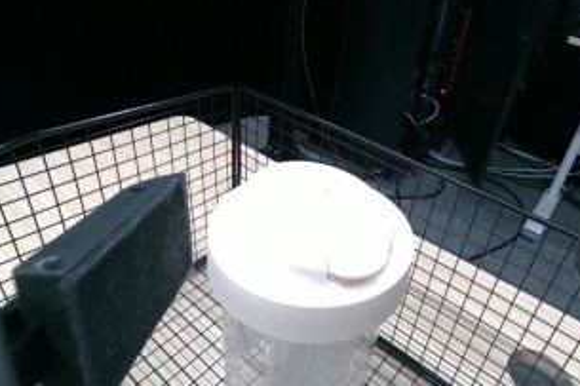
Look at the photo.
Prompt: I'd like to know the width of the white lid. In m, please.
Response: About 0.079 m.

Prompt: depth of the white lid
In m, please.
Response: About 0.148 m.

